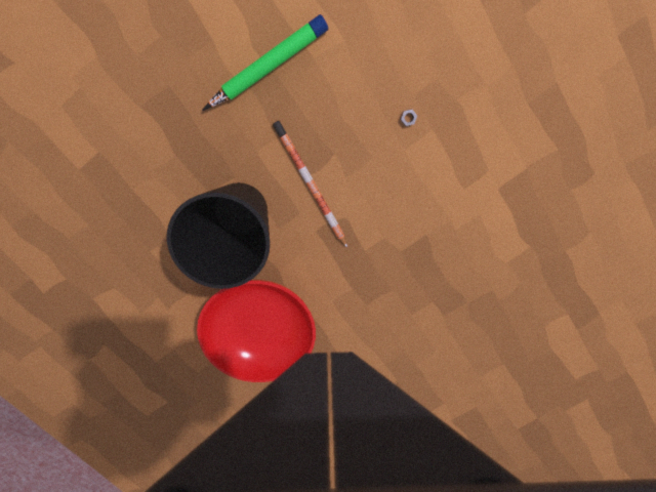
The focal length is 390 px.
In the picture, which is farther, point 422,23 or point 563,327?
point 563,327

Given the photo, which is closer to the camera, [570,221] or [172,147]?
[172,147]

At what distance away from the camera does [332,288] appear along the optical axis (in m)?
0.414

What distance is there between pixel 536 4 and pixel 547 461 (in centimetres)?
53.3

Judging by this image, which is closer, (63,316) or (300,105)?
(300,105)

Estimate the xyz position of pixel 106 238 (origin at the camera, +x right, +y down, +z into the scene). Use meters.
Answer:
(-0.218, -0.008, 0.385)

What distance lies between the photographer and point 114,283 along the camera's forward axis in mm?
401

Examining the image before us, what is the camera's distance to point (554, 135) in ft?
1.214

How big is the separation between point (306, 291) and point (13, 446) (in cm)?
176.5

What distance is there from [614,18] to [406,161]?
0.211 m

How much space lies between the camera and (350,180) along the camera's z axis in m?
0.376

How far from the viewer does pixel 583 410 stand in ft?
1.599

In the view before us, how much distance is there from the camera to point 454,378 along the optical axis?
46.2 cm

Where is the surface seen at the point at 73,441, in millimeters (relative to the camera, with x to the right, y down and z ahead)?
(-304, 233, 468)

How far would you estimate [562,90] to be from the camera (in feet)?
1.169

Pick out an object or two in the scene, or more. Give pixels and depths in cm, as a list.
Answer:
- pen (309, 180): 36.7 cm
- cup (220, 236): 36.7 cm
- marker (270, 60): 32.5 cm
- nut (413, 117): 35.3 cm
- bowl (255, 330): 42.3 cm

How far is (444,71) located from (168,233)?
0.270 meters

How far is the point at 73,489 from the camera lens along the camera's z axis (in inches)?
62.74
